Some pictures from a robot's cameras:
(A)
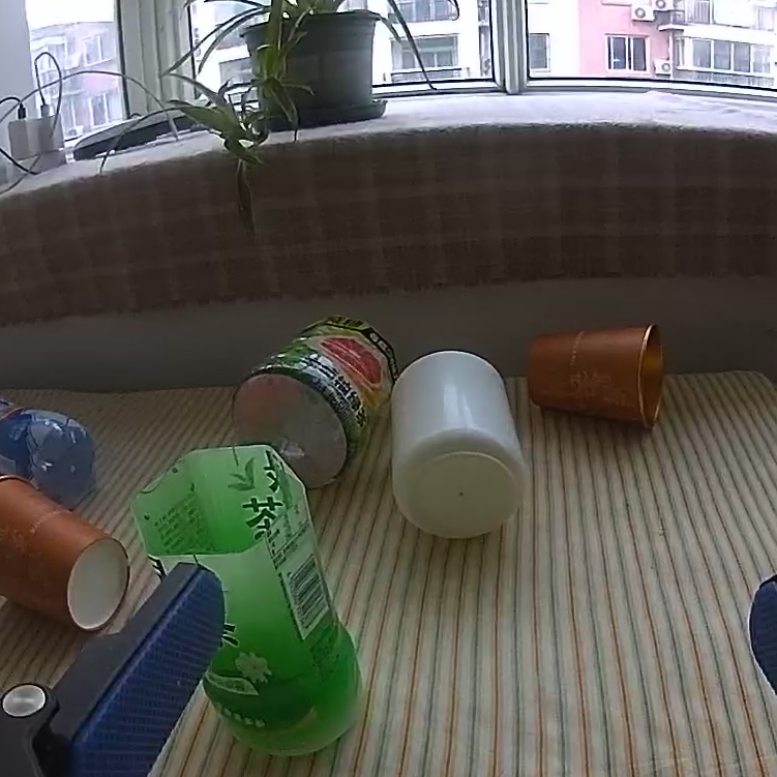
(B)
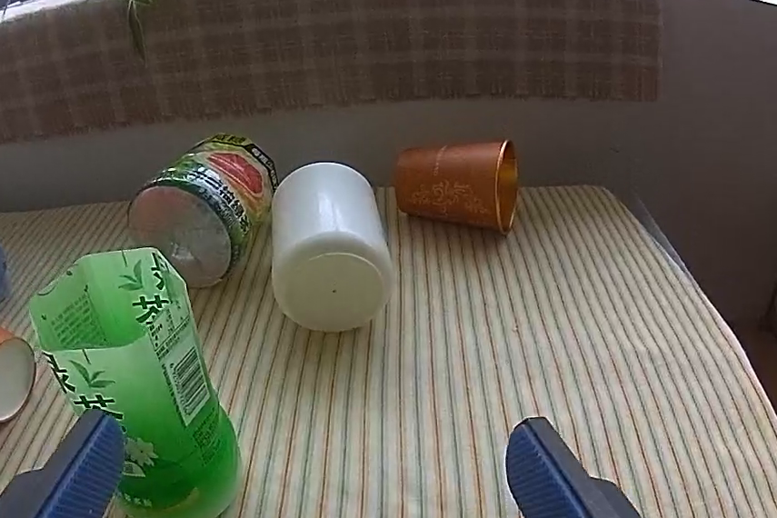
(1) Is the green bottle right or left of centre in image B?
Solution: left
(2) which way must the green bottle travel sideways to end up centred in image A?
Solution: right
